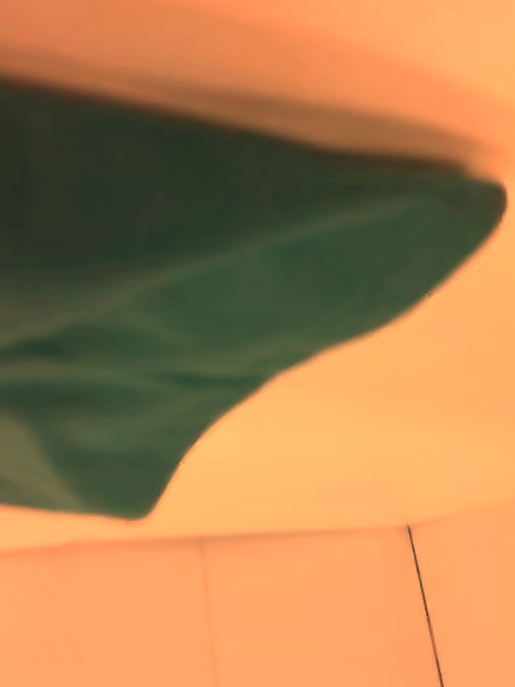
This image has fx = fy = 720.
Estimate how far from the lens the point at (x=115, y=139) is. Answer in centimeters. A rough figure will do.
around 19 centimeters
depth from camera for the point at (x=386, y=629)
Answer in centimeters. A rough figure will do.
around 111 centimeters
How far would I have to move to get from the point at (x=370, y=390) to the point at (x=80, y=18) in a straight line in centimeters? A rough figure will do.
around 33 centimeters
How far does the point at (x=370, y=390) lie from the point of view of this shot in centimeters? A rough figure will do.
around 45 centimeters
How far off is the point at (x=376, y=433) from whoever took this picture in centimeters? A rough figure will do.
around 57 centimeters
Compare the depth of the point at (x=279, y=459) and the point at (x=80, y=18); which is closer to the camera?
the point at (x=80, y=18)
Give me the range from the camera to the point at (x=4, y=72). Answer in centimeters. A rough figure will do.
around 17 centimeters
